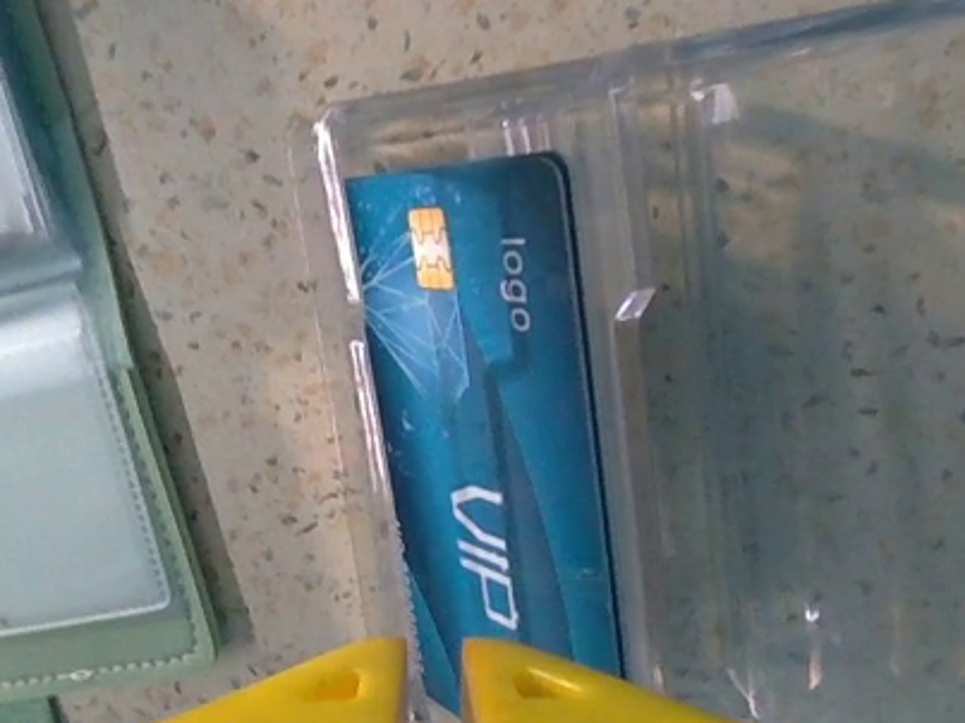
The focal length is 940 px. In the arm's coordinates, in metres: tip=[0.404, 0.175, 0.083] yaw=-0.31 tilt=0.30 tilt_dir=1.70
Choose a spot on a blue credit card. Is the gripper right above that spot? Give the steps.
Blue credit card: pixel (468, 245)
Spot straight below the gripper: (467, 537)
Gap right in the picture ≈ 0.000 m
Gap up in the picture ≈ 0.041 m
Picture right, in the arm's axes = (cos(yaw), sin(yaw)) = (cos(-0.31), sin(-0.31)) = (0.952, -0.305)
Picture up, in the arm's axes = (-sin(yaw), cos(yaw)) = (0.305, 0.952)
Move = gap right · picture right + gap up · picture up = 0.000 · (0.952, -0.305) + 0.041 · (0.305, 0.952) = (0.013, 0.039) m
Target = tip + move = (0.404, 0.175) + (0.013, 0.039) = (0.417, 0.214) m
Length of the move = √(0.013² + 0.039²) = 0.041 m
Lined up (within 0.02 m)? 0.041 ≥ 0.02, so no
